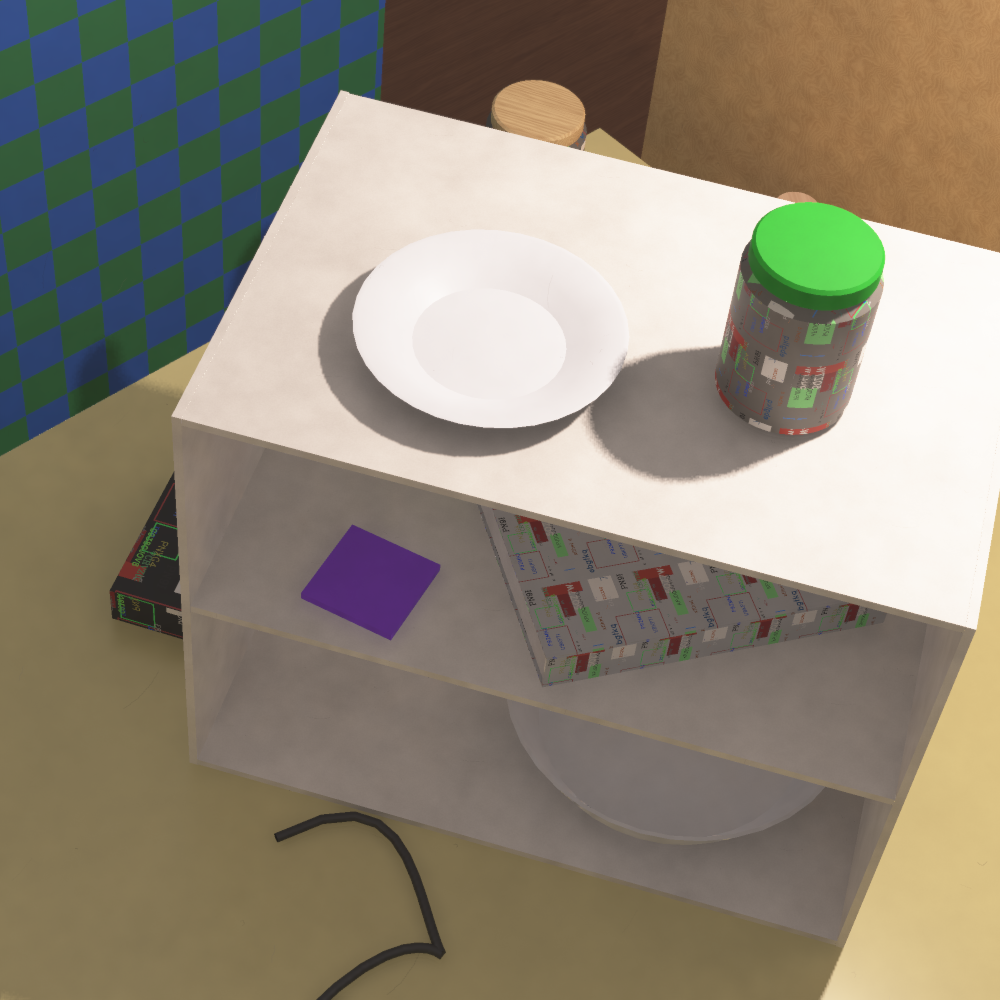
Tell me the distance from the camera to the jar at 800,318. Answer: About 1.16 m.
How much distance separates the camera from the tile at 370,582? Answer: About 1.35 m.
Guess how far the surface at 545,406 is from the lens. Answer: About 1.21 m.
What's the as-the-crow-flies distance from the jar at 800,318 to the tile at 370,582? Answer: About 0.34 m.
